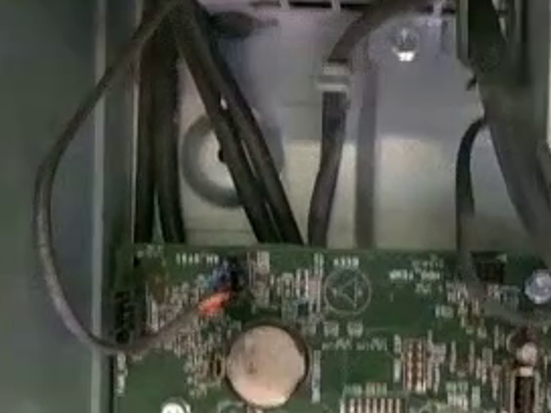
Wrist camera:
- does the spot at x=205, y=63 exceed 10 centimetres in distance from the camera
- yes
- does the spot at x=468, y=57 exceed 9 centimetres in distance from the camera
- yes
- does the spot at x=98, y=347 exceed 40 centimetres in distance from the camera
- no
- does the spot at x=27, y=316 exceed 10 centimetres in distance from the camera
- yes
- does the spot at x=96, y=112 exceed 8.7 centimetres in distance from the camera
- yes
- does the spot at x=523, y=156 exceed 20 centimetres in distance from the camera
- no
